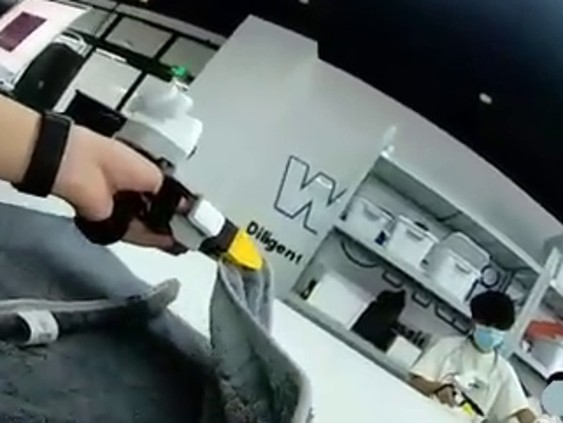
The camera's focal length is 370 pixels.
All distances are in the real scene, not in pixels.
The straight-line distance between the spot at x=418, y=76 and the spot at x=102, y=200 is 3.0 metres.
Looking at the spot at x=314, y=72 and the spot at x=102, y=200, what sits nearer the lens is the spot at x=102, y=200.
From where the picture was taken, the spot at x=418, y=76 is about 2.8 metres away.
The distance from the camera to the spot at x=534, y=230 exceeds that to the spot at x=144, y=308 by 2.4 metres.
